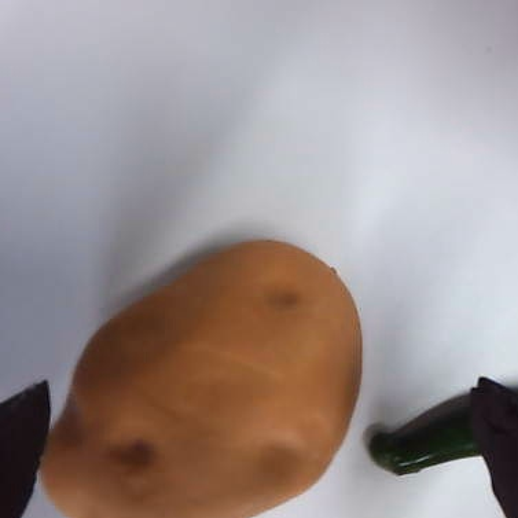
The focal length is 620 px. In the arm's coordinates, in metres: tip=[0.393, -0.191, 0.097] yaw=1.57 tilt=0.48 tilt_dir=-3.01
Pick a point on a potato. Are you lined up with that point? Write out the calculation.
Potato: pixel (205, 396)
Spot straight below the gripper: (266, 398)
Offset right in the picture ≈ -0.013 m
Offset up in the picture ≈ 0.001 m
Picture right, in the arm's axes = (cos(yaw), sin(yaw)) = (cos(1.57), sin(1.57)) = (0.001, 1.000)
Picture up, in the arm's axes = (-sin(yaw), cos(yaw)) = (-1.000, 0.001)
Move = offset right × picture right + offset up × picture up = -0.013 × (0.001, 1.000) + 0.001 × (-1.000, 0.001) = (-0.001, -0.013) m
Target = tip + move = (0.393, -0.191) + (-0.001, -0.013) = (0.392, -0.204) m
Length of the move = √((-0.001)² + (-0.013)²) = 0.013 m
Lined up (within 0.02 m)? 0.013 < 0.02, so yes
